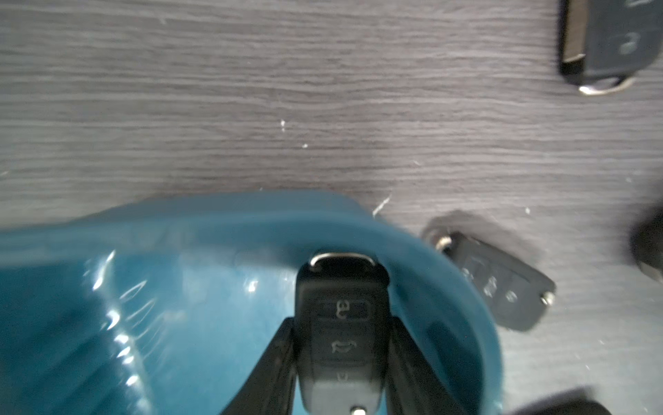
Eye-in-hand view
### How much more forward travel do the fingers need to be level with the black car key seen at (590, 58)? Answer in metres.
0.041 m.

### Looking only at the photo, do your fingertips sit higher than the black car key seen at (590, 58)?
No.

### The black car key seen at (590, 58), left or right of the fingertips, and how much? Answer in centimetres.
About 9.8 cm to the right.

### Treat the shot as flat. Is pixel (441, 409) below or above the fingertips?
In the shot, pixel (441, 409) is below the fingertips.

